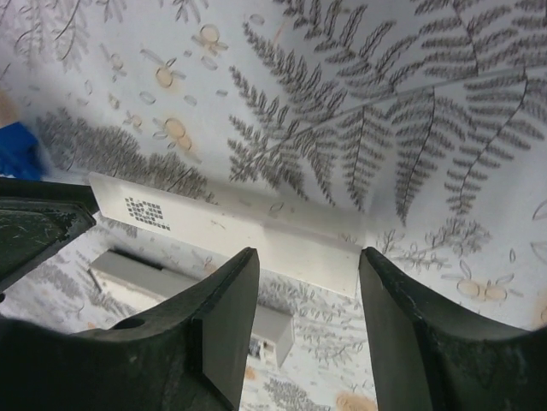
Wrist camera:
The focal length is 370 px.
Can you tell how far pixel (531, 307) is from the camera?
Depth: 138 mm.
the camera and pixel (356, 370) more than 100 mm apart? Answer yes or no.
Yes.
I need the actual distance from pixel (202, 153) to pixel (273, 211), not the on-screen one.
About 43 mm, straight-line.
